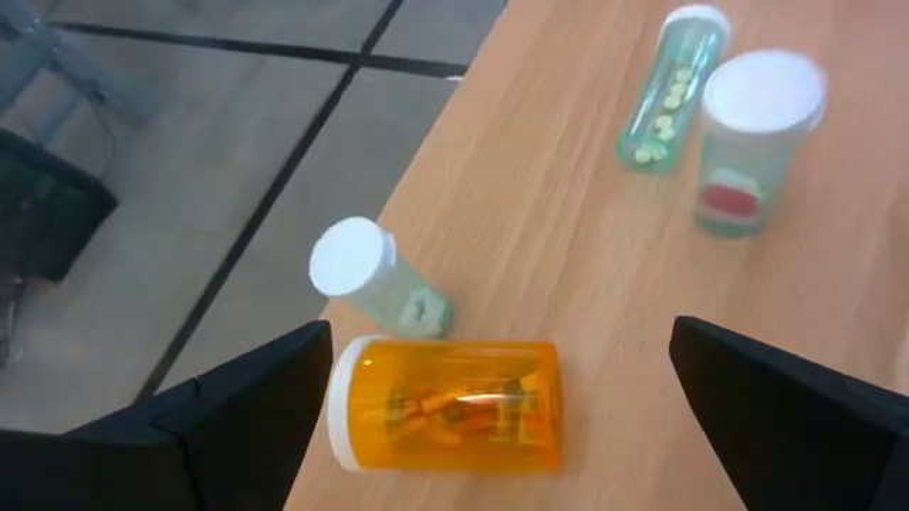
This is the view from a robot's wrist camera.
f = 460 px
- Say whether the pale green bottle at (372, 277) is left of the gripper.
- Yep.
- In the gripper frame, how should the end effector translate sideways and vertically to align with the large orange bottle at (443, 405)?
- You'd move 0.6 inches left and 1.3 inches down.
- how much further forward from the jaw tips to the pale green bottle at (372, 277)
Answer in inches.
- About 1 inch.
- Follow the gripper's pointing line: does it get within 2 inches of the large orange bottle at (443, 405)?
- Yep.
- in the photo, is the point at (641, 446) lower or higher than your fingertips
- In the photo, the point at (641, 446) appears lower than the fingertips.
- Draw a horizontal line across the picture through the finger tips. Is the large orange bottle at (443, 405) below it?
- Yep.
